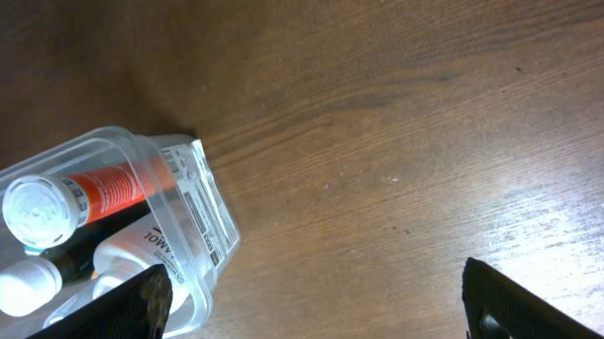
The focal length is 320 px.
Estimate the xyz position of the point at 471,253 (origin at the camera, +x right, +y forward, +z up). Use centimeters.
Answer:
(13.9, 26.1, -6.9)

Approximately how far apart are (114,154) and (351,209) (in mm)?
176

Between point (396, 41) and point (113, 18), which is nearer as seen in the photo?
point (396, 41)

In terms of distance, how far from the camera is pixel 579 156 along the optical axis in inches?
9.28

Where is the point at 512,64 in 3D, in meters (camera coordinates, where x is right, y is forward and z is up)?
(0.154, 0.231, 0.077)

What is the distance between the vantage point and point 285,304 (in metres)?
0.296

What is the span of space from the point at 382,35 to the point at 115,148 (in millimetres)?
199

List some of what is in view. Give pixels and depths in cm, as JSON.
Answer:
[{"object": "white cap", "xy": [38, 212], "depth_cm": 14.4}, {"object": "container", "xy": [171, 217], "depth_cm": 18.9}]

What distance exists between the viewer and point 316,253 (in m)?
0.281

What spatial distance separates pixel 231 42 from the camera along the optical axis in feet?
0.844

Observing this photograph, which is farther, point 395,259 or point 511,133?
point 395,259

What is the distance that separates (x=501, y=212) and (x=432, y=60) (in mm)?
132

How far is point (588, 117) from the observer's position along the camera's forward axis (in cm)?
23.0

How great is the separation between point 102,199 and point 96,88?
0.166m

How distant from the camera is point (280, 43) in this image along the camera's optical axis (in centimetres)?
25.2

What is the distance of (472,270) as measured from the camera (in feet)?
0.278

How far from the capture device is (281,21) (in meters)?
0.249
